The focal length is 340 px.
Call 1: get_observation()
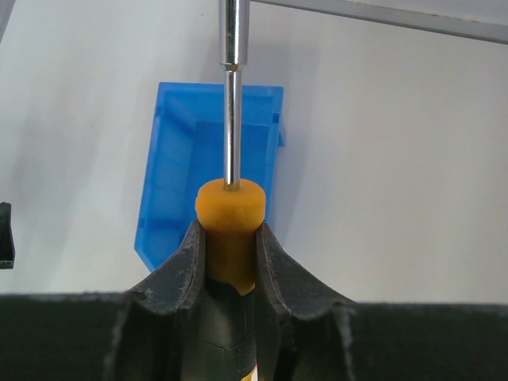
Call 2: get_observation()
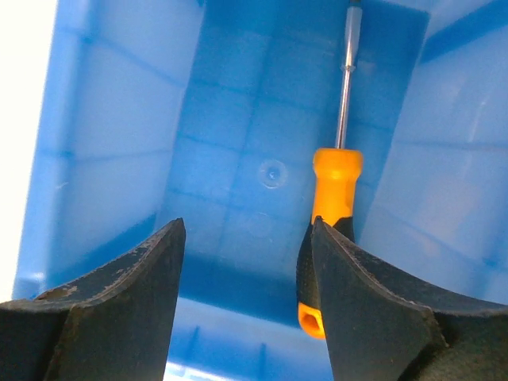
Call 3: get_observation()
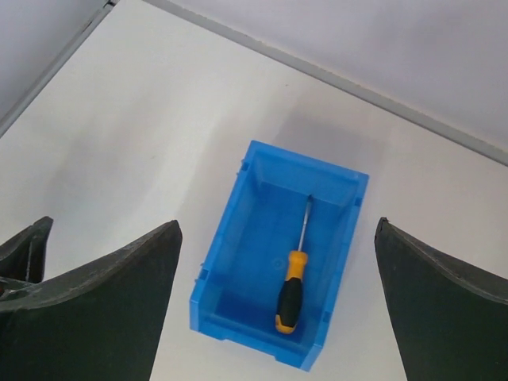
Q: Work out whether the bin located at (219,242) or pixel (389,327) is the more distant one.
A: pixel (389,327)
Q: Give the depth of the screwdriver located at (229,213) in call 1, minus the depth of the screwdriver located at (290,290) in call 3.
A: -321 millimeters
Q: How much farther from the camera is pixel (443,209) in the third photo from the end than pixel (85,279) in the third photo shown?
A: 361 millimeters
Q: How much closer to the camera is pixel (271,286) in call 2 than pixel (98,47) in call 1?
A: 336 millimeters
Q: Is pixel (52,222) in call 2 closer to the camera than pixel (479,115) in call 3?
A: yes
